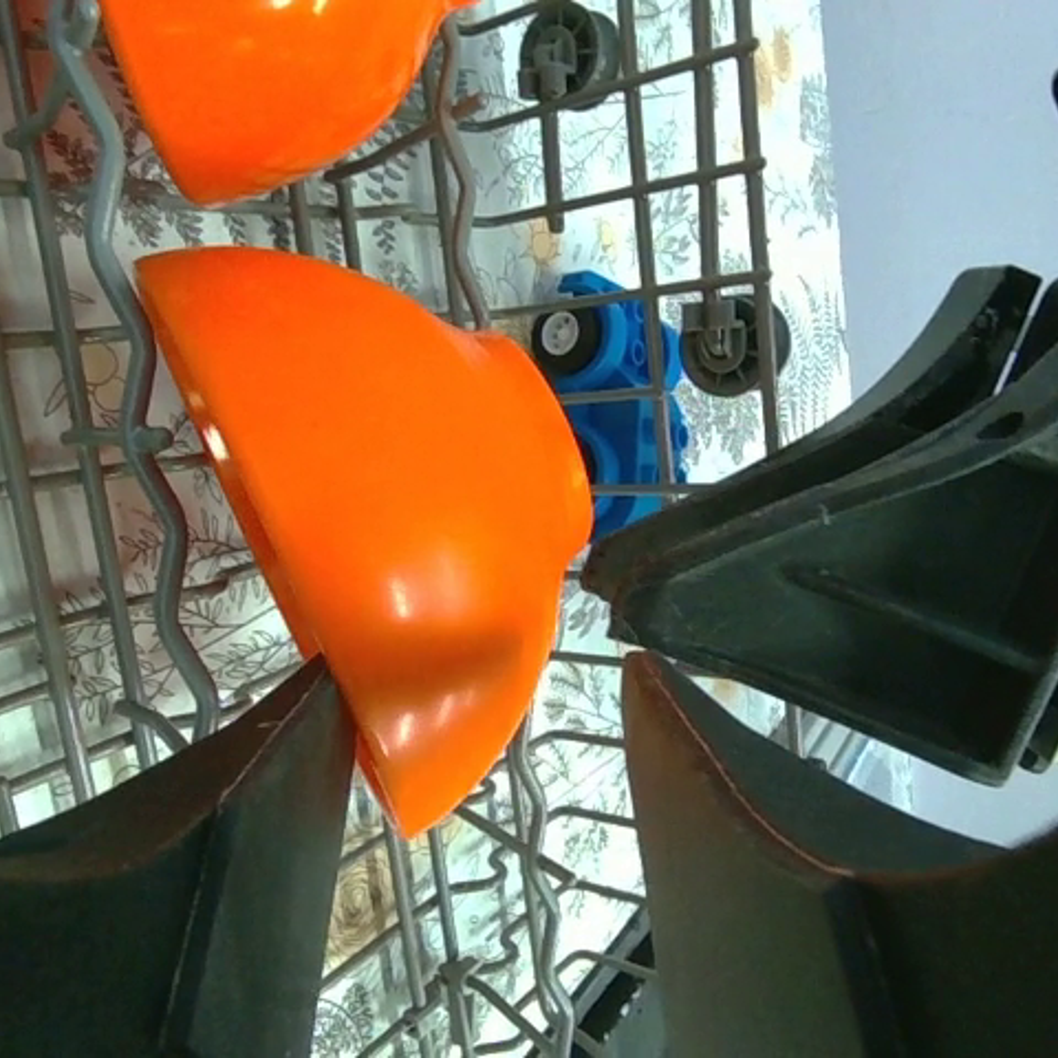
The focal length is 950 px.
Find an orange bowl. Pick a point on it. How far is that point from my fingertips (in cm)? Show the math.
Where the fingertips would meet: at (493, 659), depth ≈ 14.9 cm
Orange bowl: at (375, 417), depth ≈ 14.7 cm
Ahead = object depth − fingertip depth = 14.7 − 14.9 = -0.2 cm
Right of the fingertips ≈ -1.8 cm
Down from the fingertips ≈ -3.8 cm
Straight-line distance = √(ahead² + right² + down²) = √((-0.2)² + (-1.8)² + (-3.8)²) = 4.2 cm
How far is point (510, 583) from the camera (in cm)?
15.4
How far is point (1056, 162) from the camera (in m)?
0.580
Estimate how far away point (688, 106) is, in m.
0.427
